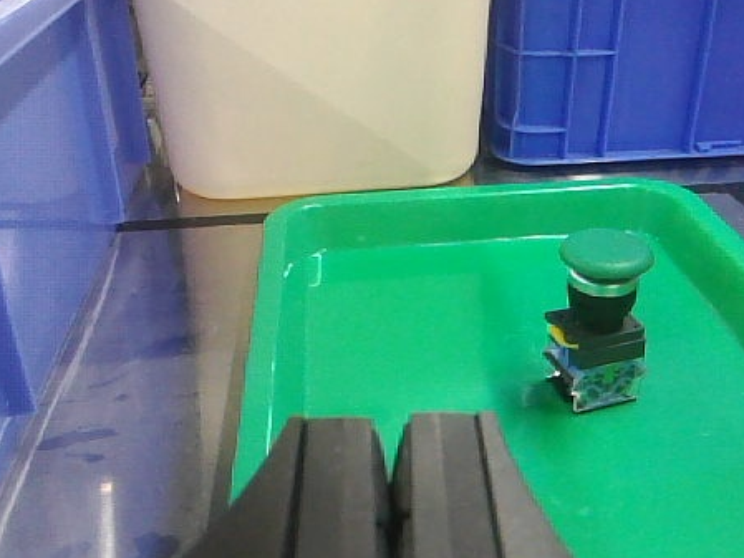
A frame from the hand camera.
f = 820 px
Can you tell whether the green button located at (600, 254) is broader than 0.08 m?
no
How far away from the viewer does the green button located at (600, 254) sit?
Somewhere near 33.5 cm.
